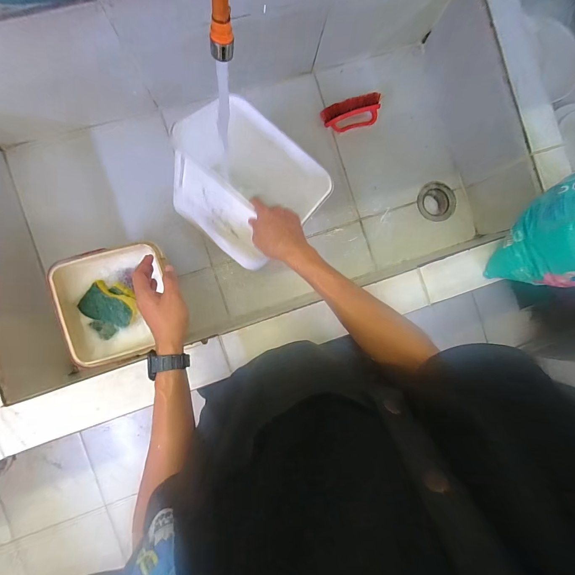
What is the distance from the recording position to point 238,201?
1.729 feet

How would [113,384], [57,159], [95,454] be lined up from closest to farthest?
[113,384]
[57,159]
[95,454]

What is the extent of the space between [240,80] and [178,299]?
2.014 feet

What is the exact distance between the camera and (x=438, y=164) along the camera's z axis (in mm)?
817

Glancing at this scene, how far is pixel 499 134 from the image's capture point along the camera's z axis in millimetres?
670

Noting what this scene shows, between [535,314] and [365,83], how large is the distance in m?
1.67

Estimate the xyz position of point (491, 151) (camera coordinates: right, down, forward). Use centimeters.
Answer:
(47.3, -31.6, 69.7)

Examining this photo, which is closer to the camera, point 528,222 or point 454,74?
point 528,222

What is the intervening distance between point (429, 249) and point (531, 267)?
0.928ft

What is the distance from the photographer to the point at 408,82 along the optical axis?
2.607ft

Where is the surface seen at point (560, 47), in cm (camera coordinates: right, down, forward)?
(70.9, -62.2, 78.1)

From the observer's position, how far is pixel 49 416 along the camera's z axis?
20.84 inches

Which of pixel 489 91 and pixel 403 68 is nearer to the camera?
pixel 489 91

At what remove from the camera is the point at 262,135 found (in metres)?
0.60

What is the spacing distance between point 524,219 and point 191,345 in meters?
0.65

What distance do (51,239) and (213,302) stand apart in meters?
0.46

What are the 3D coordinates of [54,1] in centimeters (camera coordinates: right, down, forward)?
(-33.9, -41.4, 43.7)

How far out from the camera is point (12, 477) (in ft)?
4.27

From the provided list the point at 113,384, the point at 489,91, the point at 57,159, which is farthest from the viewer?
the point at 57,159

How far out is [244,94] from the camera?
77.5 centimetres

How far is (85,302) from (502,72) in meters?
0.97

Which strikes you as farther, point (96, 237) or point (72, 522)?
point (72, 522)

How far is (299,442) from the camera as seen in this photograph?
268 mm
